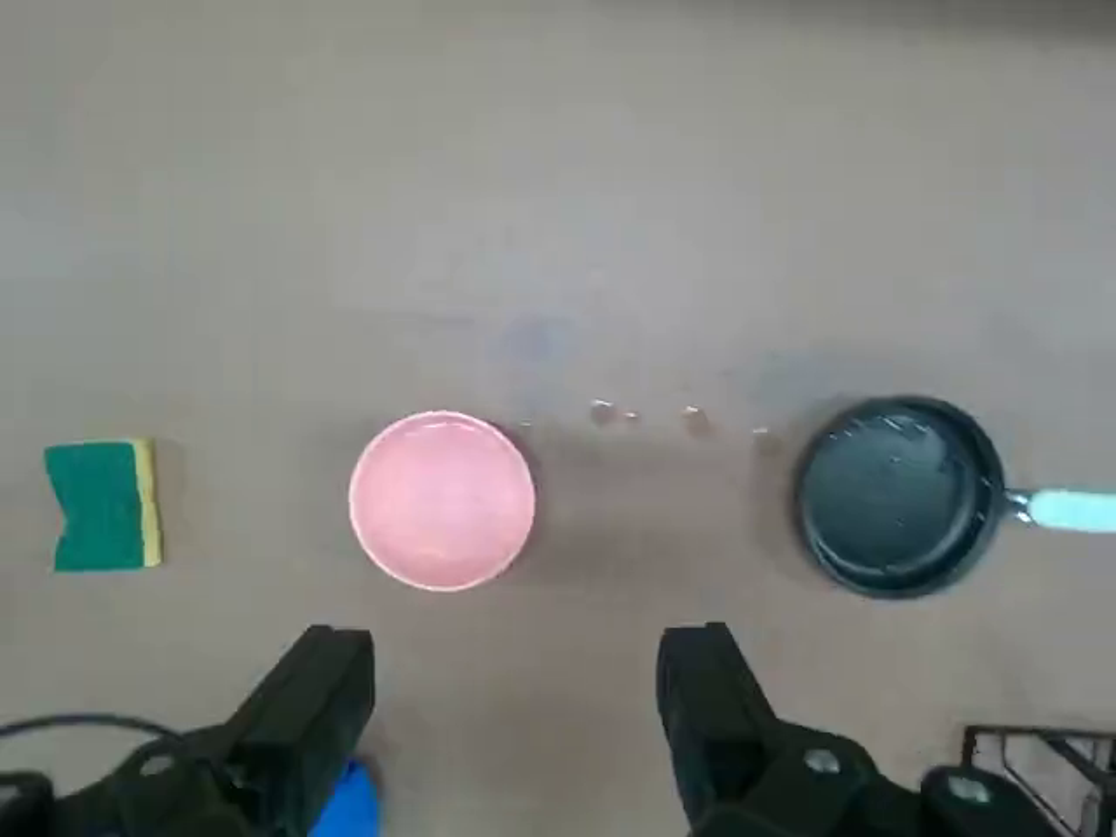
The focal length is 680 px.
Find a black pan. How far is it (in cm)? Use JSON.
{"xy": [897, 496], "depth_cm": 55.1}
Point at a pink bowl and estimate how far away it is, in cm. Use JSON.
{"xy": [443, 499], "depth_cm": 53.2}
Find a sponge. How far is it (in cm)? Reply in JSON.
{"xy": [103, 506], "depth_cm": 53.3}
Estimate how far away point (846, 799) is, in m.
0.086
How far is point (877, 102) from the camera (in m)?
0.517
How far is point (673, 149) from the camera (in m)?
0.520
